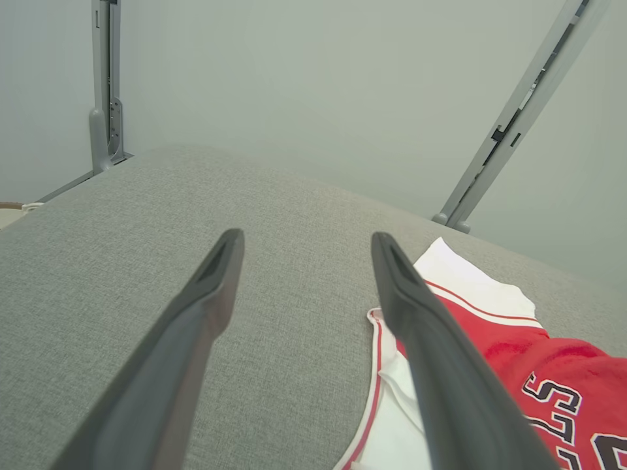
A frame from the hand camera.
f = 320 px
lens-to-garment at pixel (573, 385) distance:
299 mm
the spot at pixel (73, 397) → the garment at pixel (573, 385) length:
408 mm
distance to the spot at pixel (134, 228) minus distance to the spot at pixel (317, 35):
-411 mm
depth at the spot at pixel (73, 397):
192 mm
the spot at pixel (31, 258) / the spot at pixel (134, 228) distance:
88 mm
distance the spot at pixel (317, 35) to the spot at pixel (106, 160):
649 mm
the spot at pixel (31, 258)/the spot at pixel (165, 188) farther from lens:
The spot at pixel (165, 188)
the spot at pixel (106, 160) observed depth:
838 mm
